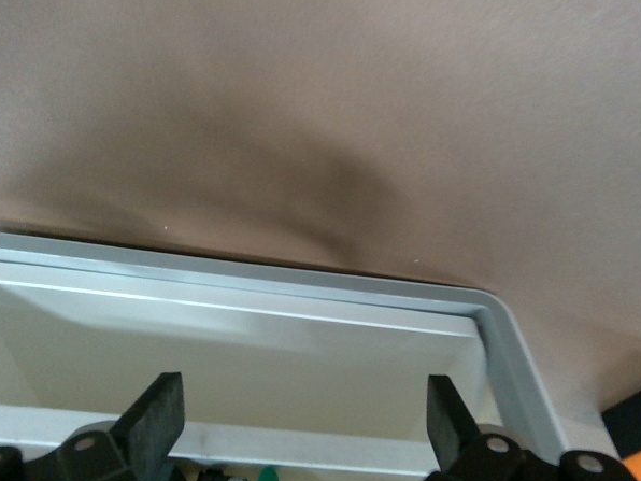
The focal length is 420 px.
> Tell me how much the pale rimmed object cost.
I can't tell its price from a photo.
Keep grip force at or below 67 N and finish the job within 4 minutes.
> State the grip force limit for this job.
67 N
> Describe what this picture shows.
Two black gripper fingers are in front of a whitish container with a grey rim, set against a plain beige-brown surface with soft shadows, with a bit of green at the bottom and black and orange at the right edge.
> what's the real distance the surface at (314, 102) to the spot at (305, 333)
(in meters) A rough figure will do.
0.11m.
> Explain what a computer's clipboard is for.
It temporarily holds copied or cut data so it can be pasted elsewhere.
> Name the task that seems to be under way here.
Reaching toward a pale container
